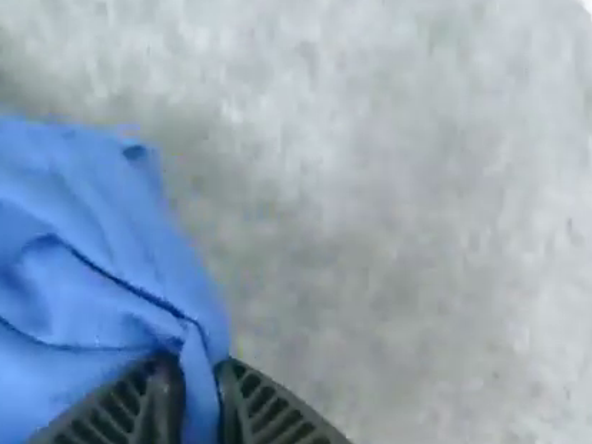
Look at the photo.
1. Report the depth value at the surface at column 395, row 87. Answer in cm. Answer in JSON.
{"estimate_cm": 24.9}
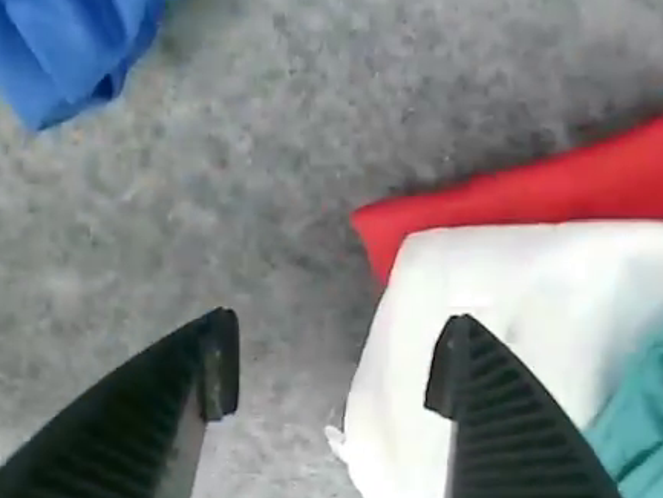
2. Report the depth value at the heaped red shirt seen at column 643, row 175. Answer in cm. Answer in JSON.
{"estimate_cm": 15.9}
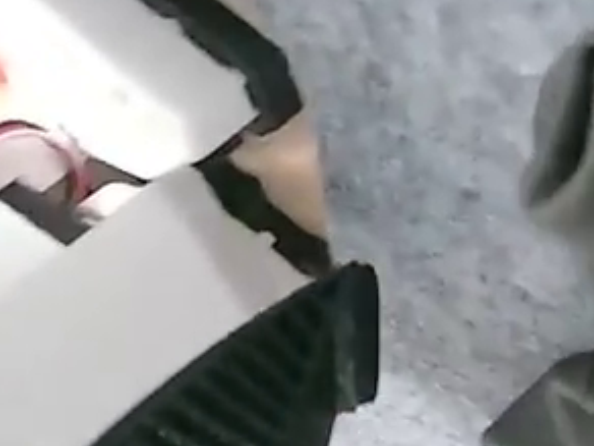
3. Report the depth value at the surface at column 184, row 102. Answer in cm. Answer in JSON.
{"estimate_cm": 17.7}
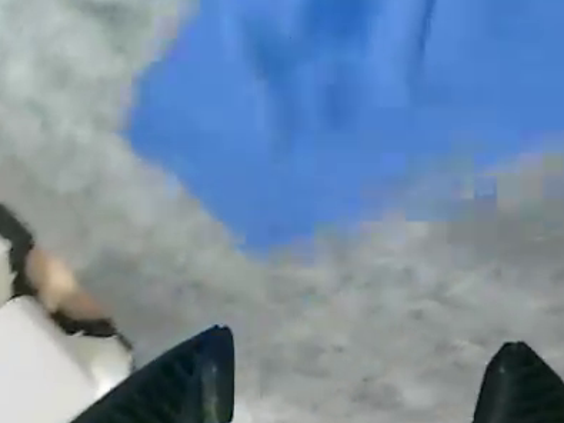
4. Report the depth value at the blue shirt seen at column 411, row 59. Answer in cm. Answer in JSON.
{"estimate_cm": 13.5}
